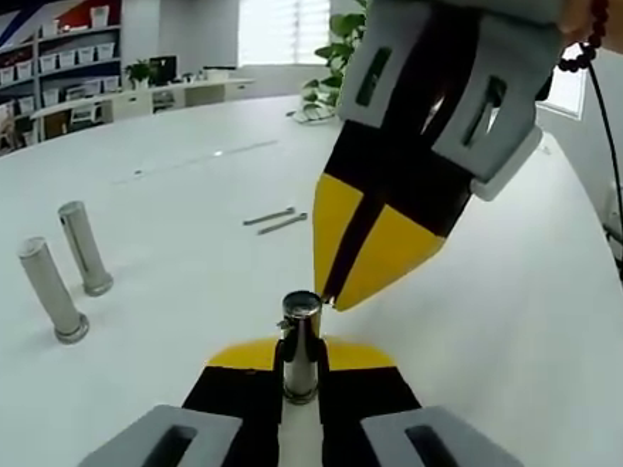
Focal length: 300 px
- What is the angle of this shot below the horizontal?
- 32°.
